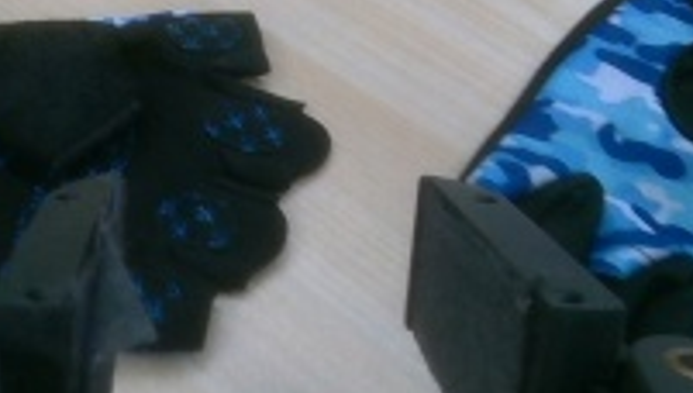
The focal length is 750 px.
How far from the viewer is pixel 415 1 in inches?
8.18

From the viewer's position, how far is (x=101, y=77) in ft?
0.547

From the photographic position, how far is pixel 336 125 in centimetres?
18.3

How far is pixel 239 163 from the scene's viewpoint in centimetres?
16.5

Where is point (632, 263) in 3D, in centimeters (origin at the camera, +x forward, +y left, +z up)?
(15.7, -5.3, -1.3)

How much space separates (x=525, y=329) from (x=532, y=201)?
0.300ft

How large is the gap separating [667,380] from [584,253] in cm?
9.0

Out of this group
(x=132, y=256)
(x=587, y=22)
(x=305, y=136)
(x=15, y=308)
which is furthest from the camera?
(x=587, y=22)

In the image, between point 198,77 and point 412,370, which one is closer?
point 412,370

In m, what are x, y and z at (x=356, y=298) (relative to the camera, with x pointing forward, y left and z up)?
(0.158, -0.001, -0.021)

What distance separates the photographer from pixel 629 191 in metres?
0.170

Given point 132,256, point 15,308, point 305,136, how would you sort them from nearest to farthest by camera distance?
point 15,308 → point 132,256 → point 305,136

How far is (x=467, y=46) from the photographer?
20.0cm

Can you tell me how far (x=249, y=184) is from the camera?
0.542ft

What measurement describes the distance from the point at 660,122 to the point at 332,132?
0.070 meters

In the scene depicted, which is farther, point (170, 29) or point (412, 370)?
point (170, 29)

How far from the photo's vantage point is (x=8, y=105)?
0.157 m

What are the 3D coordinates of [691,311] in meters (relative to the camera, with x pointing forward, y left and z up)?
(0.155, -0.063, -0.021)

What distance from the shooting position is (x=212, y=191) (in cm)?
16.1

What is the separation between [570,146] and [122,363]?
0.106 meters

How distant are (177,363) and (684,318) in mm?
96

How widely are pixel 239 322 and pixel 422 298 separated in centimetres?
5.9

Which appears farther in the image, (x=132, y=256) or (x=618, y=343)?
(x=132, y=256)
